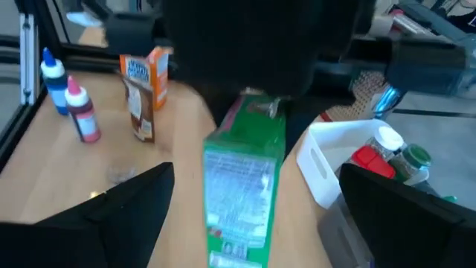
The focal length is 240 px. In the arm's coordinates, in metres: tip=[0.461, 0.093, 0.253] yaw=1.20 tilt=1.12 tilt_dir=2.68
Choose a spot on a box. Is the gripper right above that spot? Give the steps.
Box: pixel (242, 189)
Going straight down, the gripper lands at: (260, 173)
Gap right in the image ~ -0.004 m
Gap up in the image ~ 0.004 m
Image right, in the arm's axes = (cos(yaw), sin(yaw)) = (cos(1.20), sin(1.20)) = (0.362, 0.932)
Image up, in the arm's axes = (-sin(yaw), cos(yaw)) = (-0.932, 0.362)
Move = gap right * image right + gap up * image up = -0.004 * (0.362, 0.932) + 0.004 * (-0.932, 0.362) = (-0.005, -0.002) m
Target = tip + move = (0.461, 0.093) + (-0.005, -0.002) = (0.456, 0.091) m
Length of the move = sqrt((-0.005)**2 + (-0.002)**2) = 0.005 m
Lined up (within 0.02 m)? 0.005 < 0.02, so yes
